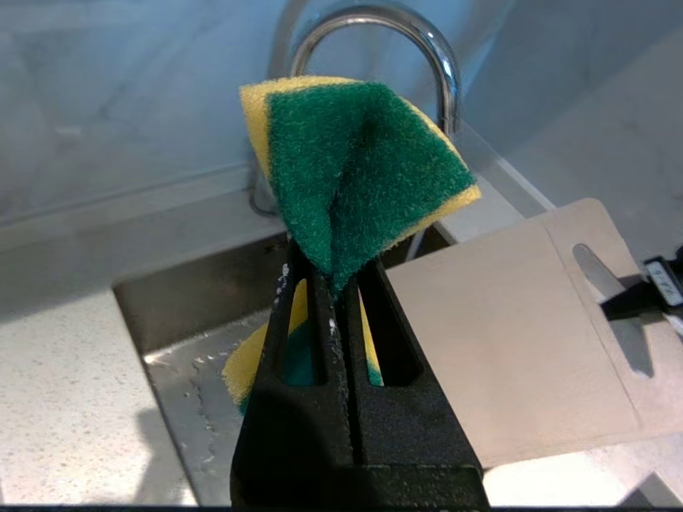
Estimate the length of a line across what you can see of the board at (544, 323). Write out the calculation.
True size ≈ 21.2 cm
Endpoints: (499, 230), (604, 446)
Apparent size = √((604 − 499)² + (446 − 230)²) = 240 px
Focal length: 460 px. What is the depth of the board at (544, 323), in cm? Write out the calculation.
Distance = focal length × true size ÷ apparent size = 460 × 21.2 ÷ 240 = 40.6 cm
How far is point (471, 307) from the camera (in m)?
0.456
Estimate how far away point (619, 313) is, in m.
0.407
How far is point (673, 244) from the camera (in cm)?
56.6
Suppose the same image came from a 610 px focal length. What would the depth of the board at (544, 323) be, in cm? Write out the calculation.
Distance = focal length × true size ÷ apparent size = 610 × 21.2 ÷ 240 = 53.9 cm
